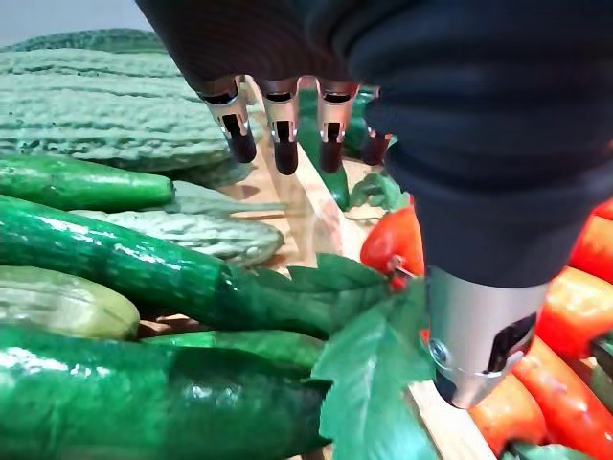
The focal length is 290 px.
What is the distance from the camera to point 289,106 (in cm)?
14.7

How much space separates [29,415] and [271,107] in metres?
0.145

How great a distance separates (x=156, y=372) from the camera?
89 mm

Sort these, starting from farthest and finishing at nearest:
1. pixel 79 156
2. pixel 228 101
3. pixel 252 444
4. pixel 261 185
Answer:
pixel 261 185
pixel 79 156
pixel 228 101
pixel 252 444

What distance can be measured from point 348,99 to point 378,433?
0.442ft

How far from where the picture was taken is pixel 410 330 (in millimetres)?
98

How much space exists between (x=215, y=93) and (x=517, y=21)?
0.340 ft

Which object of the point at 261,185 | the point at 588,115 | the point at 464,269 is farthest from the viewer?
the point at 261,185

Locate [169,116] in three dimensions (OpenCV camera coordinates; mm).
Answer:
(-95, -79, 190)

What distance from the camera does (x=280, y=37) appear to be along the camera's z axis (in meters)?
0.073

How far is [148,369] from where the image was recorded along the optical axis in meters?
0.089

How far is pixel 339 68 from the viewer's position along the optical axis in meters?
0.084

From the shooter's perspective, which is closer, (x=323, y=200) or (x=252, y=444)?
(x=252, y=444)

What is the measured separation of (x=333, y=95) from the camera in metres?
0.135

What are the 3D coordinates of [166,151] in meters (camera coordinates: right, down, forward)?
(-0.099, -0.057, 0.193)

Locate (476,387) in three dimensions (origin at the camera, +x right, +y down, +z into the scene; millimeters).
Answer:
(44, 40, 78)

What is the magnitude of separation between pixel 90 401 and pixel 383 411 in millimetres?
85

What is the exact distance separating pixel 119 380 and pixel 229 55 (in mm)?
99

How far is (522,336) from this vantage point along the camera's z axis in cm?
6.8

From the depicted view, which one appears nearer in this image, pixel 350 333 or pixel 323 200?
pixel 350 333

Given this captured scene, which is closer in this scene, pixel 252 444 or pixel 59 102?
pixel 252 444

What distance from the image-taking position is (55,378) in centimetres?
7.9
